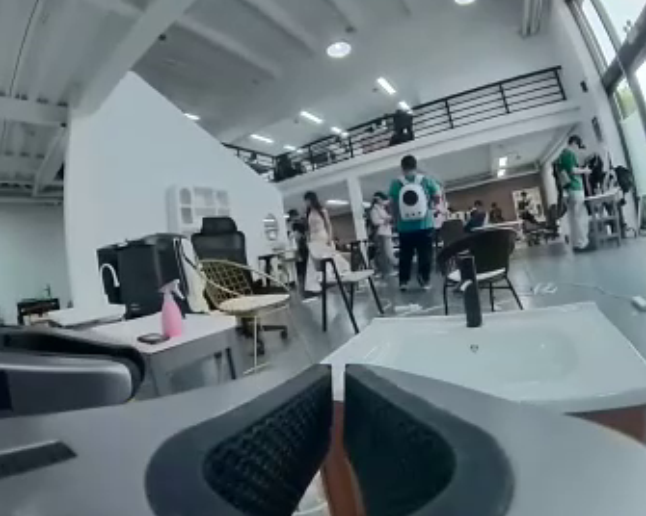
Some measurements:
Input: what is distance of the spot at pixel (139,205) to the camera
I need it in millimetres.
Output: Its depth is about 3431 mm.
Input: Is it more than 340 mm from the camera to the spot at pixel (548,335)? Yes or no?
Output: Yes
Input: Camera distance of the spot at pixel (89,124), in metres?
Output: Estimated at 2.331 m.
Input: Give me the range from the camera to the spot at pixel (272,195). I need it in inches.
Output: Somewhere near 233.8 in.
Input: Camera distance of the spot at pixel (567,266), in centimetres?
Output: Roughly 279.2 cm from the viewpoint.
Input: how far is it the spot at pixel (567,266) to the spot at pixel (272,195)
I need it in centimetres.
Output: 521.5 cm
